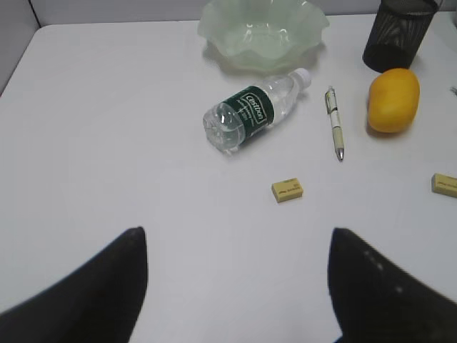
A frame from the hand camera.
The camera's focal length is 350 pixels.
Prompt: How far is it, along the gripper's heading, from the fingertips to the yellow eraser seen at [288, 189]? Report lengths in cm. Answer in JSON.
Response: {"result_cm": 27.2}

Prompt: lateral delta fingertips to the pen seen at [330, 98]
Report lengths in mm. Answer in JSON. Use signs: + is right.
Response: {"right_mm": 146}

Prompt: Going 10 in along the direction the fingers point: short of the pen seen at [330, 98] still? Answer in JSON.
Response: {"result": true}

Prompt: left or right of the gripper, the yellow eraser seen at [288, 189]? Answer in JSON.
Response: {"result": "right"}

